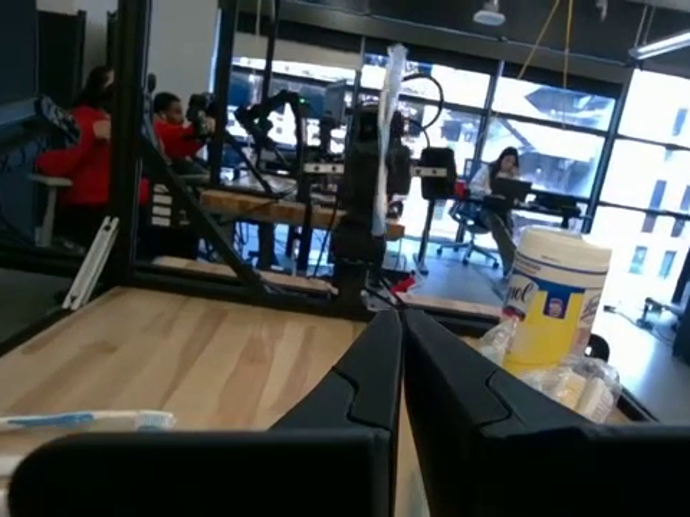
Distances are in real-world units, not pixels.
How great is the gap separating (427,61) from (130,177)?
4.030m

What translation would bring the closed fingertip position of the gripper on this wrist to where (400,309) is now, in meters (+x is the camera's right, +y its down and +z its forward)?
(0.076, 0.066, 0.658)

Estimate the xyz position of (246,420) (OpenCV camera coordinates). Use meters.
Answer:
(-0.094, 0.156, 0.457)

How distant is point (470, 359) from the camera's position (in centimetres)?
7.8

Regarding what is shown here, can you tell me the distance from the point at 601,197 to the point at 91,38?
4.485 metres

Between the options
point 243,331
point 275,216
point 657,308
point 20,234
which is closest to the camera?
point 243,331

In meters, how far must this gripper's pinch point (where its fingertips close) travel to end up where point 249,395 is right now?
0.426

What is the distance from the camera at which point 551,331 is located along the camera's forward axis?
522 millimetres

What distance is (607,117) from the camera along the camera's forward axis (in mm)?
4188

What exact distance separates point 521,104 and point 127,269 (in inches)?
167.86

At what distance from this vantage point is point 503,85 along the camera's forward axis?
165.32 inches

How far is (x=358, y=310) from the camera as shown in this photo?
74.0 centimetres

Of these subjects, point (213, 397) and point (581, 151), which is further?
point (581, 151)

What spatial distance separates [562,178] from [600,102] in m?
0.750

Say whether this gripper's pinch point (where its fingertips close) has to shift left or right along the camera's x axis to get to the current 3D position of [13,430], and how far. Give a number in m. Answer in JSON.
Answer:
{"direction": "left", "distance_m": 0.288}

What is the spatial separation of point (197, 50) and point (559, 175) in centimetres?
334.0

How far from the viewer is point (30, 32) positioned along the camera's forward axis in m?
3.072

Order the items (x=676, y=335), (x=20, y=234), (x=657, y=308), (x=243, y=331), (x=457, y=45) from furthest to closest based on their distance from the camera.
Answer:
(x=457, y=45) → (x=657, y=308) → (x=676, y=335) → (x=20, y=234) → (x=243, y=331)

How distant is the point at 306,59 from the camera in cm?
419.8

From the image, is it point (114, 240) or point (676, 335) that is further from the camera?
point (676, 335)

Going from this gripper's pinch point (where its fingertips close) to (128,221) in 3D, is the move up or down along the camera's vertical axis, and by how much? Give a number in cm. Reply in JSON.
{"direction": "up", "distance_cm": 7.2}

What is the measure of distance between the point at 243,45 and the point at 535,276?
11.686 feet

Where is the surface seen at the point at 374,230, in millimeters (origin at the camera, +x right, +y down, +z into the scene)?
(45, -42, 704)

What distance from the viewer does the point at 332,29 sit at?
13.482 ft

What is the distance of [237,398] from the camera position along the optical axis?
1.606 feet

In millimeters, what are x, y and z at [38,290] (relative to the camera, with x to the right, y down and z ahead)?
(-432, 46, 673)

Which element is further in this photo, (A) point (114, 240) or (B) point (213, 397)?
(A) point (114, 240)
